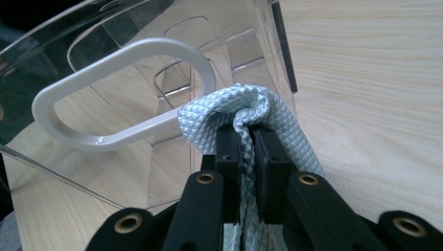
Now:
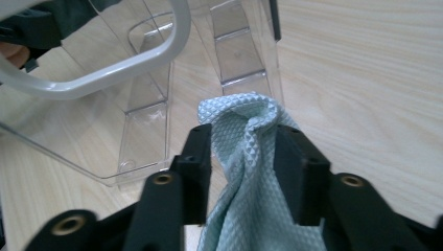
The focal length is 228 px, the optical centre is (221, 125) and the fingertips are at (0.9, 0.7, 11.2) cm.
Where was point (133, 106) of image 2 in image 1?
[159, 138]
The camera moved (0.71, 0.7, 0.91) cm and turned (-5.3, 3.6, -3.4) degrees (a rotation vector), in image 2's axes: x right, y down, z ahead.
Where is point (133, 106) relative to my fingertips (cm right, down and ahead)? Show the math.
Match in image 1: (159, 138)
Lens distortion: small
Without the rotation = (159, 138) rotated by (5.3, -3.6, 3.4) degrees = (143, 113)
Shift in x = 143 − 133 = 10 px
Pixels from centre = 143 − 221 = -78 px
Depth = (focal length × move right − pixels from centre × move ahead) ÷ shift = (228 × 0.71 − (-78) × 0.91) ÷ 10 = (161.88 − (-70.98)) ÷ 10 = 232.86 ÷ 10 = 23.3 cm
Right of the camera = (x − centre x) × depth ÷ focal length = (133 − 221) × 23.3 ÷ 228 = -9.0 cm
Down from the camera = (y − centre y) × depth ÷ focal length = (106 − 125) × 23.3 ÷ 228 = -1.9 cm
From the fingertips = (right, down, depth) − fingertips = (-9.0, -1.9, 23.3) − (0.9, 0.7, 11.2) = (-9.9, -2.6, 12.1) cm
Would the fingertips close on that exact spot? no
